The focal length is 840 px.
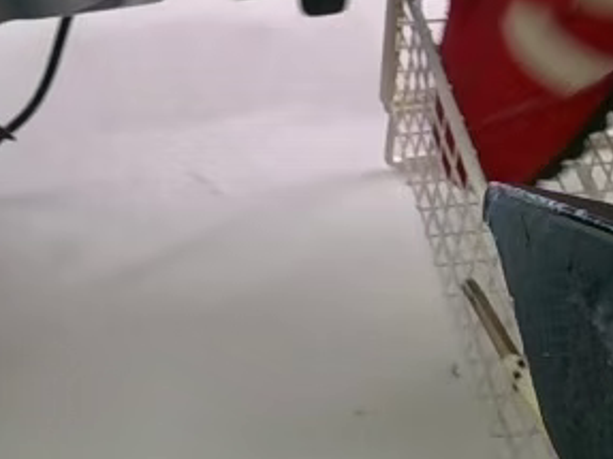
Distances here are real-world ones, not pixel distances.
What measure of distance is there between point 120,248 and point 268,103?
4.17 inches

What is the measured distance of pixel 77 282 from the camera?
0.349 m

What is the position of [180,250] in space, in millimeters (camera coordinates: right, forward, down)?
(-55, 358, 9)

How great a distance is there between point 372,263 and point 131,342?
0.103 m

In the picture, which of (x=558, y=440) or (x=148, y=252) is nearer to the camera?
(x=558, y=440)

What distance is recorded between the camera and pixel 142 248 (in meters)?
0.359

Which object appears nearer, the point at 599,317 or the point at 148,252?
the point at 599,317

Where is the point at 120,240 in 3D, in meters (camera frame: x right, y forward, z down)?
(-0.082, 0.362, 0.005)

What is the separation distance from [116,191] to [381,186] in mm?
119

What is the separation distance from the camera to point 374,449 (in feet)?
1.003

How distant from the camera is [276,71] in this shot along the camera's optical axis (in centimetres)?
42.3

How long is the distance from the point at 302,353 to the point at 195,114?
5.49 inches

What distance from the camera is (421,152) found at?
38.5 cm

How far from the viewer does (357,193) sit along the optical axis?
14.76 inches

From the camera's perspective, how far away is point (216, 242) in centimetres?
36.0

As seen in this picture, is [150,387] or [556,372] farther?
[150,387]

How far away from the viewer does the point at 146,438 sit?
12.12 inches

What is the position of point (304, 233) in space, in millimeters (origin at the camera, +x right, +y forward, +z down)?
(-2, 363, 1)

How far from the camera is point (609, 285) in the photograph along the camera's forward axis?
84 millimetres

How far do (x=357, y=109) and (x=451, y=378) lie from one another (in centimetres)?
14.1

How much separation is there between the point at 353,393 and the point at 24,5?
0.181m
